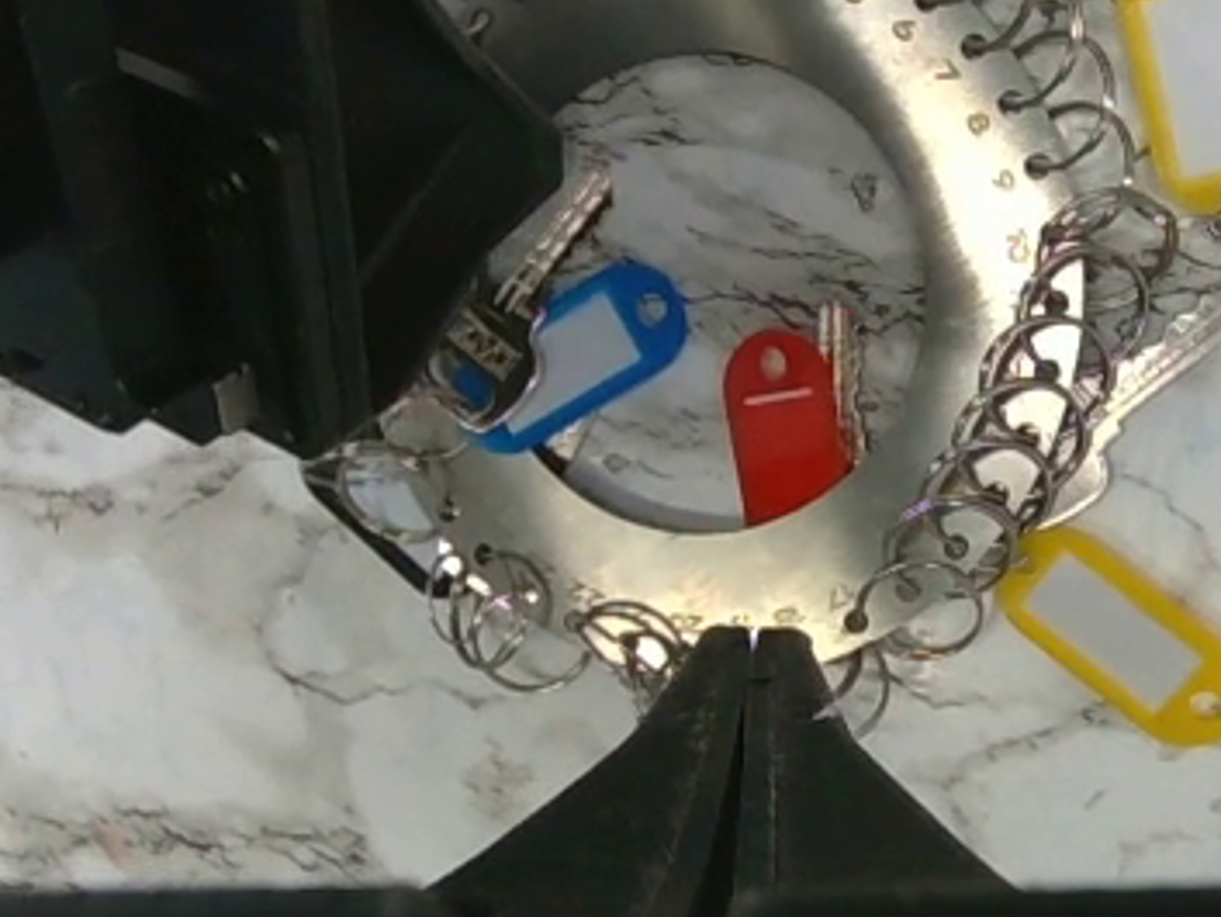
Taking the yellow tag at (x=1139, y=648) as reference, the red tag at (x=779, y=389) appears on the left side in the photo.
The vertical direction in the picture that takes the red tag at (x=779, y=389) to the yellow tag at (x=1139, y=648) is down.
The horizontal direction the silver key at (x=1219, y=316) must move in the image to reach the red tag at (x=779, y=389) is left.
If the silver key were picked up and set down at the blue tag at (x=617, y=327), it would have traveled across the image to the left.
